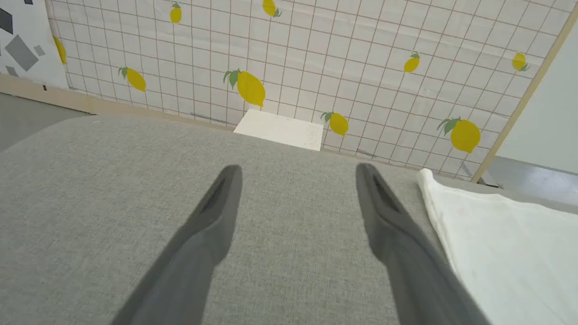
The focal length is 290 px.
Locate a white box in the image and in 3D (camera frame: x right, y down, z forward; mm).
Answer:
(279,129), at (-26, -90, 788)

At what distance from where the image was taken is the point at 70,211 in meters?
0.206

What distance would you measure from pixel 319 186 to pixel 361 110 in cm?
58.0

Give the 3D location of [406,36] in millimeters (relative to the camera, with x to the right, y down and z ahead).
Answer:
(273, -296, 675)

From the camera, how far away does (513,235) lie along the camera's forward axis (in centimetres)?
24.9

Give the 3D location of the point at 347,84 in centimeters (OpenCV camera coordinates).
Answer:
(15.1, -20.5, 76.4)

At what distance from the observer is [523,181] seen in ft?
3.422

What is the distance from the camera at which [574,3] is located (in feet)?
1.918

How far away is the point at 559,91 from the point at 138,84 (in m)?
1.266

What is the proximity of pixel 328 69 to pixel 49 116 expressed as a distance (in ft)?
2.936

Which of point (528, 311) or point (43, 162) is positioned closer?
point (528, 311)

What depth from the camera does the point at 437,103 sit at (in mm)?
752

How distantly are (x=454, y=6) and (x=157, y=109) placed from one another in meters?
0.834

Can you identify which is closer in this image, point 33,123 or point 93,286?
point 93,286

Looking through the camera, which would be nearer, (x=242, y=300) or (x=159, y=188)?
(x=242, y=300)

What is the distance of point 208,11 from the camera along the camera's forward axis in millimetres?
709

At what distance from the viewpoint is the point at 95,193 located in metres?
0.224

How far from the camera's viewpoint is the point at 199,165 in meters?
0.272
